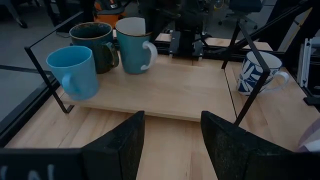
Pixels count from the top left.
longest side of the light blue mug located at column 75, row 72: 12.0cm
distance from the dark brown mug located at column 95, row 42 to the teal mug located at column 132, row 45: 8.2cm
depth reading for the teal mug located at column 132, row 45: 37.0cm
